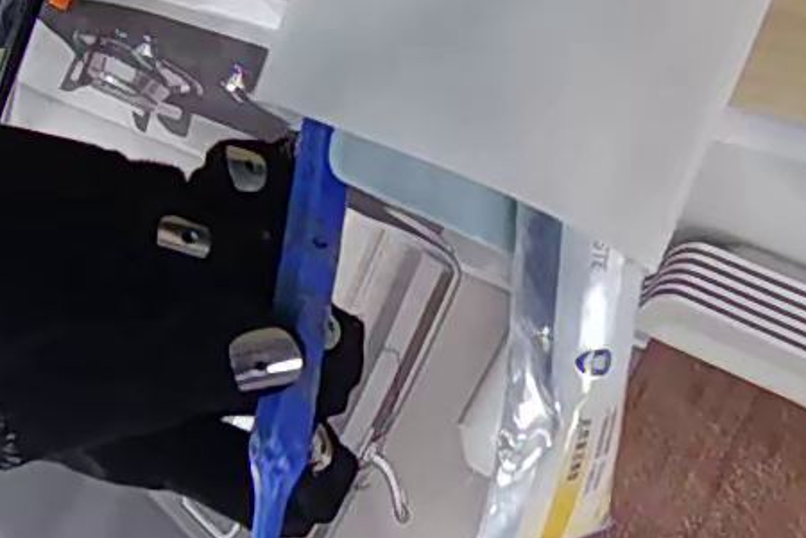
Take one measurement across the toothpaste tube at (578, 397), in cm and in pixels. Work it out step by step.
Actual size ≈ 2.9 cm
Endpoints: (505, 388), (624, 403)
Size in pixels = √((624 - 505)² + (403 - 388)²) = 120 px
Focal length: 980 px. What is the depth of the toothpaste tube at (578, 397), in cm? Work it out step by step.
Distance from the camera = focal length × actual size / size in pixels = 980 × 2.9 / 120 = 23.7 cm
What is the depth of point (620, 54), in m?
0.192
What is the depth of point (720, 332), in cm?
52.7
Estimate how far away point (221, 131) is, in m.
0.866
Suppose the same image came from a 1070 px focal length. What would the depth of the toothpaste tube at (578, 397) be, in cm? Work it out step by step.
Distance from the camera = focal length × actual size / size in pixels = 1070 × 2.9 / 120 = 25.9 cm
